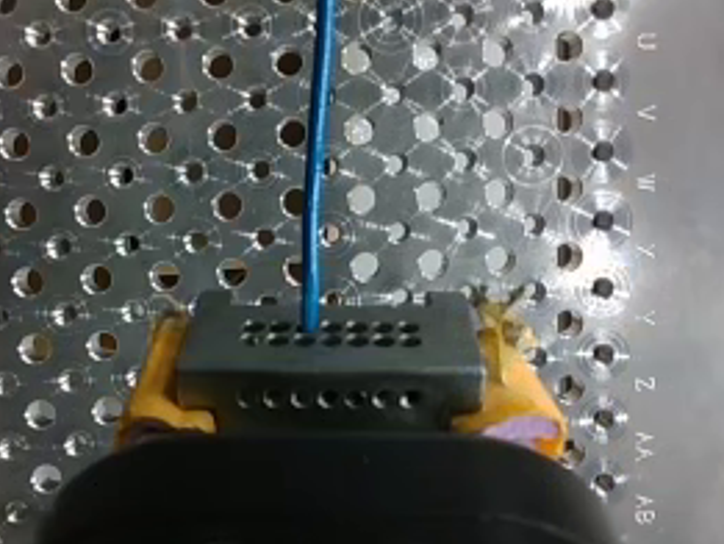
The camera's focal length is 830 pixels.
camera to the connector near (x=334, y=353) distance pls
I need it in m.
0.116

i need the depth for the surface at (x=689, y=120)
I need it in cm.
24.9

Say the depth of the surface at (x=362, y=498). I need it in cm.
7.7

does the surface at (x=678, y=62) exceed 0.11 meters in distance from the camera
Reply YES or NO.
YES

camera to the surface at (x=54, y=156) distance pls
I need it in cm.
23.9

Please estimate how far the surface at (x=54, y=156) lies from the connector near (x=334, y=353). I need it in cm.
15.7

